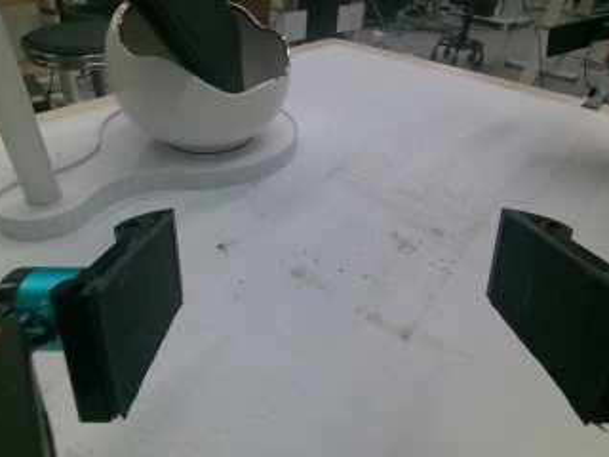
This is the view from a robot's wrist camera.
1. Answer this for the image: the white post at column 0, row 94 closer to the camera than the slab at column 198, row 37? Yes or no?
yes
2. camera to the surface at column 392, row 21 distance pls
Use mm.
about 3671 mm
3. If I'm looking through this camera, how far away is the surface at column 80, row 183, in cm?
about 27.3 cm
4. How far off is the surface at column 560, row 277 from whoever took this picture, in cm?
about 8.2 cm
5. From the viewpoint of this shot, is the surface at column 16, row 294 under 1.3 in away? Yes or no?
no
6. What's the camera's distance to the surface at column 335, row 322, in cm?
about 21.4 cm
